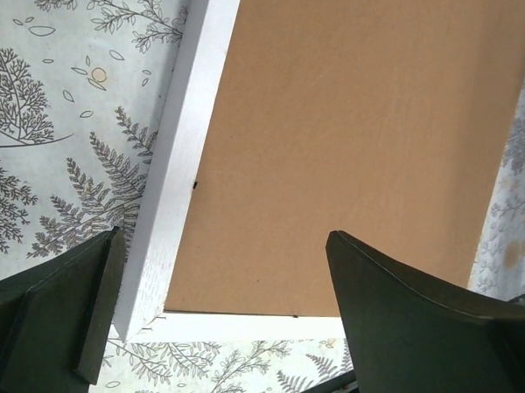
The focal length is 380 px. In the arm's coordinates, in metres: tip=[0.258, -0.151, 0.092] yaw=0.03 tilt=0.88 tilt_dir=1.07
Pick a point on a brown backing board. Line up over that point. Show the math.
Brown backing board: pixel (377, 58)
Where the gripper would land: (169, 208)
Offset right in the picture ≈ 0.154 m
Offset up in the picture ≈ 0.090 m
Picture right, in the arm's axes = (cos(yaw), sin(yaw)) = (cos(0.03), sin(0.03)) = (1.000, 0.030)
Picture up, in the arm's axes = (-sin(yaw), cos(yaw)) = (-0.030, 1.000)
Move = offset right * picture right + offset up * picture up = 0.154 * (1.000, 0.030) + 0.090 * (-0.030, 1.000) = (0.151, 0.095) m
Target = tip + move = (0.258, -0.151) + (0.151, 0.095) = (0.409, -0.056) m
Distance to move = sqrt(0.151^2 + 0.095^2) = 0.178 m
Lined up to begin with (within 0.02 m)? 0.178 >= 0.02, so no
